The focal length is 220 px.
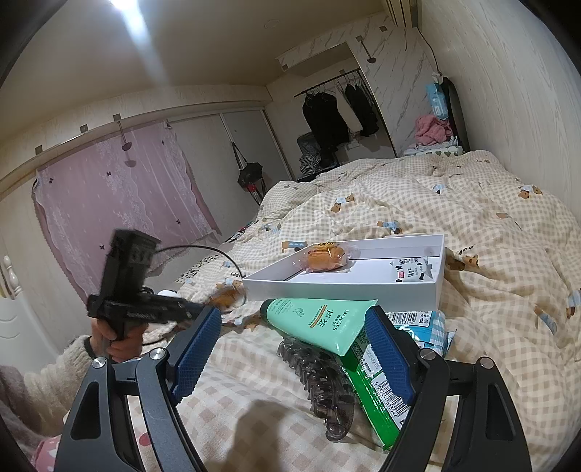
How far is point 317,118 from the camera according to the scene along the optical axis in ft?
7.23

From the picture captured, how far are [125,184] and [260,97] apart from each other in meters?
2.05

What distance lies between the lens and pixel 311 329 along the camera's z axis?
184 mm

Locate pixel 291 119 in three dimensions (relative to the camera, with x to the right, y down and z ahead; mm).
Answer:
(-27, -1730, 2670)

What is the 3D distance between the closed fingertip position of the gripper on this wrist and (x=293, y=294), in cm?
13.8

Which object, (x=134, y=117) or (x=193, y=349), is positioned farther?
(x=134, y=117)

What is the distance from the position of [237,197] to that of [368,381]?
2.35 meters

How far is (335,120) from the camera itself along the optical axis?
2.20 metres

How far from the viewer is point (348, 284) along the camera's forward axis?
21.3 centimetres

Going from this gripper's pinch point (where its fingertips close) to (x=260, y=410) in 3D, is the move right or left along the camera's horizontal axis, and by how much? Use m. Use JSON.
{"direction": "left", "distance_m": 0.019}

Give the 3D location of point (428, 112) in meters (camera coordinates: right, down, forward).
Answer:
(1.238, -1.242, 1.487)

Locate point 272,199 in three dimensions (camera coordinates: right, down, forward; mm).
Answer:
(-110, -260, 1163)

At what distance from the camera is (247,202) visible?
7.886ft

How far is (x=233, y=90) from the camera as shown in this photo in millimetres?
2082

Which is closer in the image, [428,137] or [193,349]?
[193,349]

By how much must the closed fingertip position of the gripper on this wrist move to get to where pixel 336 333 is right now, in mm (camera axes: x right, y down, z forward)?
(32, 28, 32)

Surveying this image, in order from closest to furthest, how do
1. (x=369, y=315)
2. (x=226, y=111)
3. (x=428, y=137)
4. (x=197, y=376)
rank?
(x=197, y=376), (x=369, y=315), (x=428, y=137), (x=226, y=111)

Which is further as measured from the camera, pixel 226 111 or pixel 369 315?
pixel 226 111

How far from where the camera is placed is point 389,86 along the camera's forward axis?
153.0cm

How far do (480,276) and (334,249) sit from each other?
0.25m

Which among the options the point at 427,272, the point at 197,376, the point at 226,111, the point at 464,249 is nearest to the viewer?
the point at 197,376

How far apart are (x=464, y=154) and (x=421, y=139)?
55.0cm

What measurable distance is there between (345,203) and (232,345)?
1.661 ft

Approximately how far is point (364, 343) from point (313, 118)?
2586mm

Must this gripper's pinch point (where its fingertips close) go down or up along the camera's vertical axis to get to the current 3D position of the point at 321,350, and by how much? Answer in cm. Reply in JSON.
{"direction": "down", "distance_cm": 4.8}

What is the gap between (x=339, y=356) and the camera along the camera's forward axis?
6.20 inches

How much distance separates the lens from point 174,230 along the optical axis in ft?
5.51
